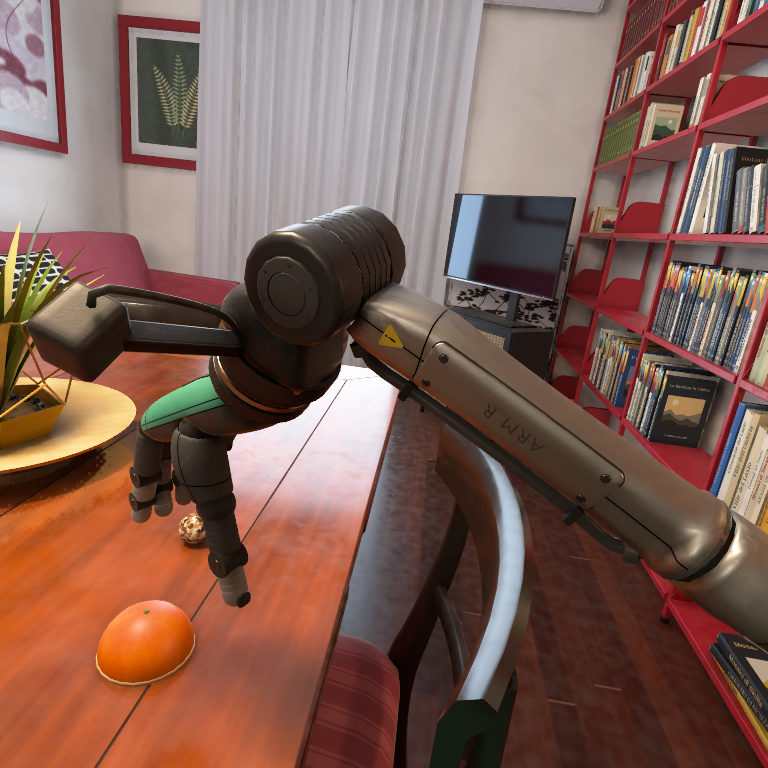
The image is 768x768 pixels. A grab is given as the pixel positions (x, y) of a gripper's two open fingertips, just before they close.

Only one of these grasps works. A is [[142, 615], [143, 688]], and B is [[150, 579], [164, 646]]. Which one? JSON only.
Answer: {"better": "A", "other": "finger_hits_object"}

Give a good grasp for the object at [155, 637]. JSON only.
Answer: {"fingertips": [[86, 664], [200, 623]]}

